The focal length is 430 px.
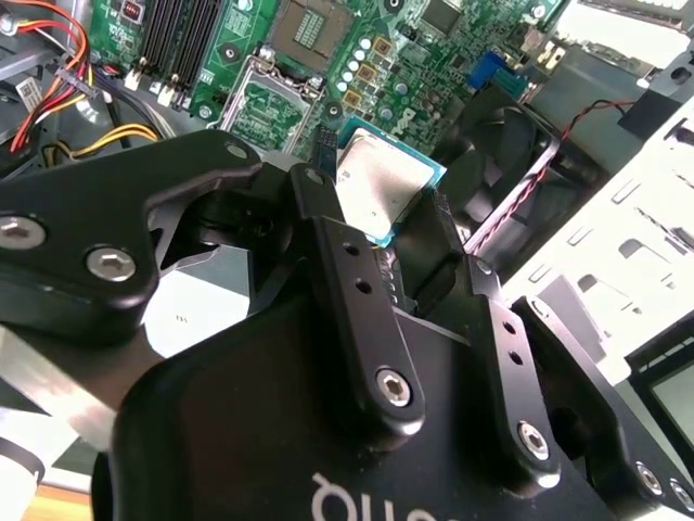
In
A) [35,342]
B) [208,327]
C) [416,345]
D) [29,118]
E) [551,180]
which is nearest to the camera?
[35,342]

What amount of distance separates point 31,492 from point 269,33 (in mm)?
481

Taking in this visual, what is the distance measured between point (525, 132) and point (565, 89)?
55 mm

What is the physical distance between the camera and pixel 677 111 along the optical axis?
142 mm

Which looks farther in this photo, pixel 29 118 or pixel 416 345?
pixel 29 118

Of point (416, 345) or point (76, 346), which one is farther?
point (416, 345)

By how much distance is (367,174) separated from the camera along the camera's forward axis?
148 mm

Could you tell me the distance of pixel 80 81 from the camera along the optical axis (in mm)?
245

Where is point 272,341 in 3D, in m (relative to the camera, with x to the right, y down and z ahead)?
(-0.012, 0.014, 0.074)

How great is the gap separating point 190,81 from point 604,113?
0.235m

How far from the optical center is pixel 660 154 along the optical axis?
14.9 cm

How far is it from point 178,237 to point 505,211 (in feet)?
0.414

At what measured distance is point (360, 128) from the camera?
0.139 metres

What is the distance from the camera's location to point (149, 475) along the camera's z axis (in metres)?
0.051

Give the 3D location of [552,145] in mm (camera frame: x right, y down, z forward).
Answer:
(79, -43, 163)

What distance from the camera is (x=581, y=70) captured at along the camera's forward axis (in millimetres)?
216

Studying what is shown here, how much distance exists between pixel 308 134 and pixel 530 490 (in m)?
0.270

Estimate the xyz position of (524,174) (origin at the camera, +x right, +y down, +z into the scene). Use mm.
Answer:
(72, -34, 171)

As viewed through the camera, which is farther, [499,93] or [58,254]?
[499,93]

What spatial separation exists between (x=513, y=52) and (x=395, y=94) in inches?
3.09

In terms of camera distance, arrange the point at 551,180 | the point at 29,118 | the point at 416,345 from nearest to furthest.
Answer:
the point at 416,345 < the point at 551,180 < the point at 29,118

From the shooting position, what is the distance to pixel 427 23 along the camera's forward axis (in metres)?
0.261

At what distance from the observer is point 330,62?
0.272m
